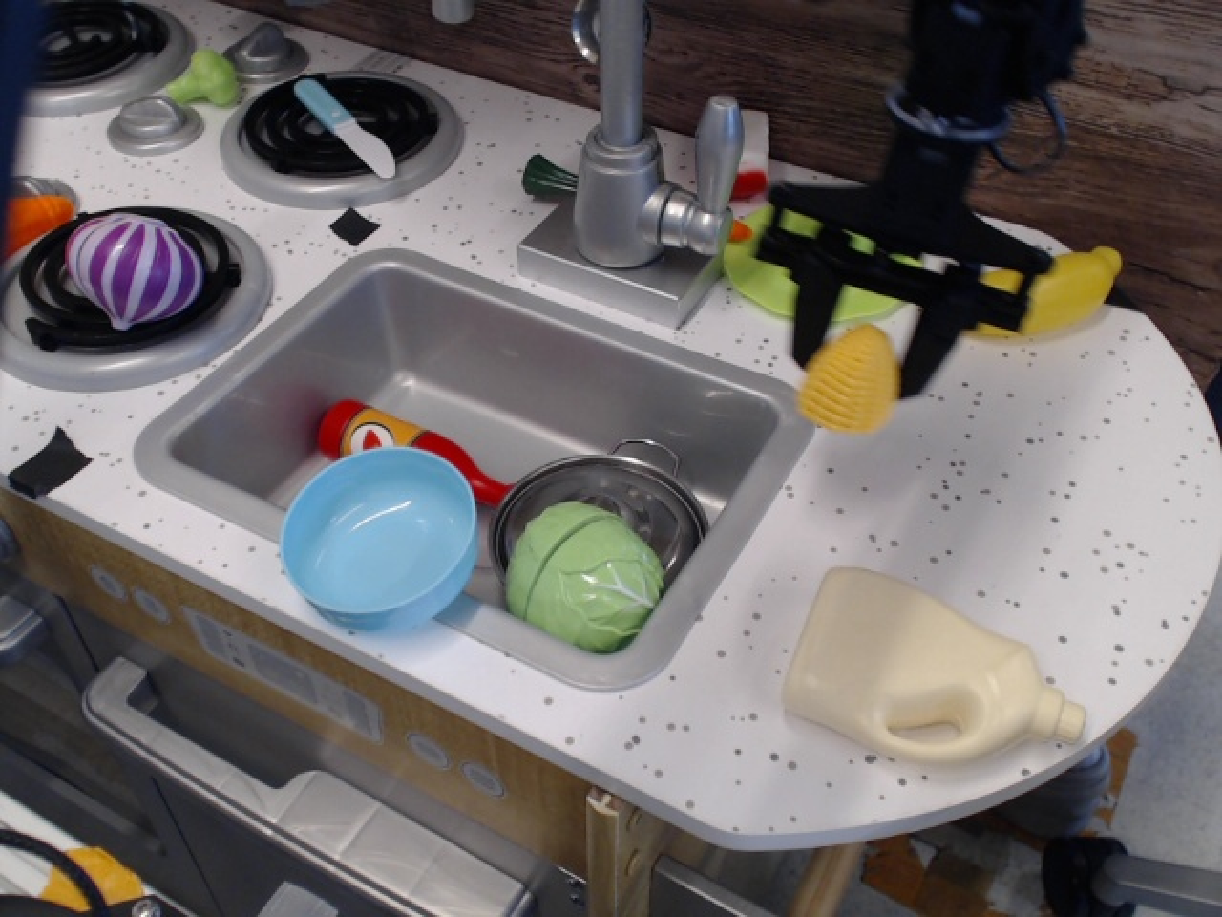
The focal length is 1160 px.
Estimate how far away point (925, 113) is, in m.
0.369
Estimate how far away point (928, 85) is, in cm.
36.8
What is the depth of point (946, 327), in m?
0.412
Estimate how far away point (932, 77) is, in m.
0.366
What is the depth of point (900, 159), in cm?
38.3
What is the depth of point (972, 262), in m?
0.399
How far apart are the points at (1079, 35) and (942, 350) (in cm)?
11.1
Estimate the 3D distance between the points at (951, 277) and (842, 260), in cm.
3.9
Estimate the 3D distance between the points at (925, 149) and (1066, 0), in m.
0.059
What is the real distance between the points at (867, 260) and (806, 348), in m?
0.039
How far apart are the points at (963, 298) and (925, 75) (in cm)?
7.9
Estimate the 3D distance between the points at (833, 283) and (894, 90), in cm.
6.9
